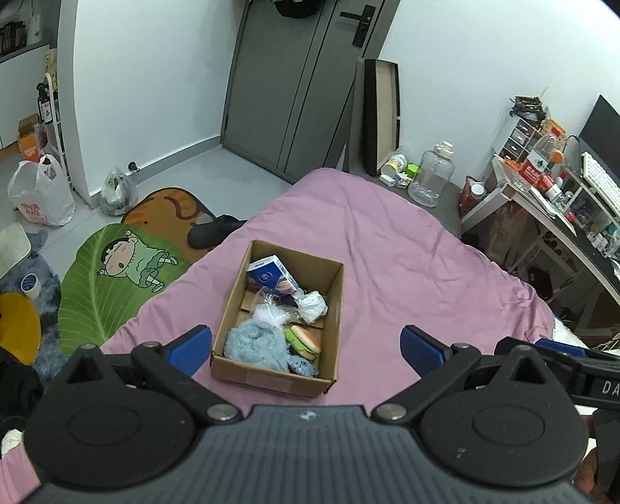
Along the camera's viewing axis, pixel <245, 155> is 164.6 centimetres out.
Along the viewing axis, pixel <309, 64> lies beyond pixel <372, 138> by 26.4 centimetres.
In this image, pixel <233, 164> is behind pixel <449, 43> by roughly 78.2 centimetres.
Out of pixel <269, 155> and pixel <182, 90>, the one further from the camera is pixel <269, 155>.
